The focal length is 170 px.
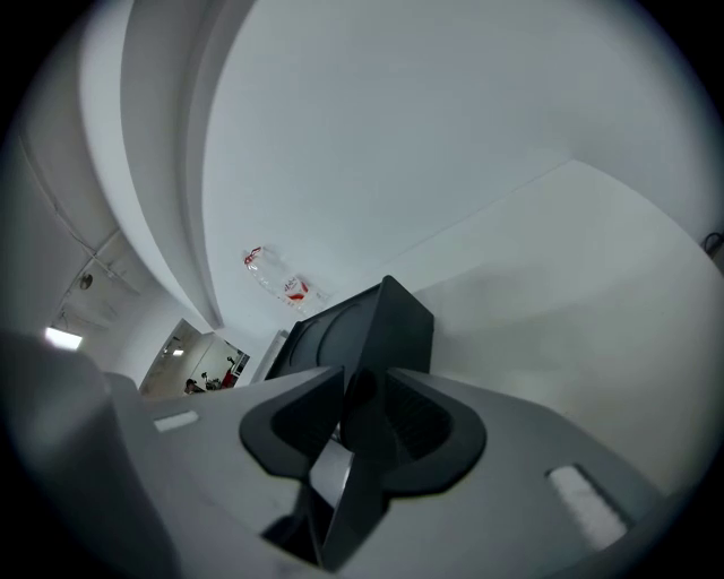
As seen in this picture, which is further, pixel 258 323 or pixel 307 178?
pixel 258 323

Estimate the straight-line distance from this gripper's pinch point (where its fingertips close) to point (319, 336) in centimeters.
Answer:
11.3

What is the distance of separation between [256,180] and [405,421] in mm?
458

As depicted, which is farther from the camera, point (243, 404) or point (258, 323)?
point (258, 323)

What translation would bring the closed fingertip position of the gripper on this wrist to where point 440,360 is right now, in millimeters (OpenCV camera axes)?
(77, 16, 36)

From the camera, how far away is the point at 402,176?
0.774ft

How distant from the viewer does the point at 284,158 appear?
257 millimetres

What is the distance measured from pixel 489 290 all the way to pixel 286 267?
1.624 feet

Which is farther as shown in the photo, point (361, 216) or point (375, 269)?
point (375, 269)

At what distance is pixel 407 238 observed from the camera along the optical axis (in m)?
0.316

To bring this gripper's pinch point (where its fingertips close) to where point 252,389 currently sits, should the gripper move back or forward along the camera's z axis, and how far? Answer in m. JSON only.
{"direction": "back", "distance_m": 0.047}

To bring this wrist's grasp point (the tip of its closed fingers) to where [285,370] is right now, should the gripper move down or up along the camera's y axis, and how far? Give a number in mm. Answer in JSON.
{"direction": "down", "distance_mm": 67}

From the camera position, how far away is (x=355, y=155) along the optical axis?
22.9 centimetres

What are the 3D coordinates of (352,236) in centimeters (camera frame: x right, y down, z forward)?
(-2.5, -10.2, 34.9)

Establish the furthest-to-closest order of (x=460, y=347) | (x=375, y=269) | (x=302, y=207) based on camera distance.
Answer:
(x=375, y=269) → (x=302, y=207) → (x=460, y=347)

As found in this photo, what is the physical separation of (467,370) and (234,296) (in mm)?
1129

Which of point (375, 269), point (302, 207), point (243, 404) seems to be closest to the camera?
point (243, 404)

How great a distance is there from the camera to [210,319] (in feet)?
5.394

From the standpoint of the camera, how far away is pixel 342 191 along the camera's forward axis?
0.922 feet

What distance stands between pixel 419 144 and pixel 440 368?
27.7 cm

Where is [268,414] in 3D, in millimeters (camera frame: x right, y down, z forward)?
(-33, 44, 46)

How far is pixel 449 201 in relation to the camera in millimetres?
242

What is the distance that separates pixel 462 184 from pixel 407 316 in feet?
0.729

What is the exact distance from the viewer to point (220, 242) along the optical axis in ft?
1.698

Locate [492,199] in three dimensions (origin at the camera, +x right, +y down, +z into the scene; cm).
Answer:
(20.1, -13.5, 21.5)

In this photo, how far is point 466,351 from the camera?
0.129m
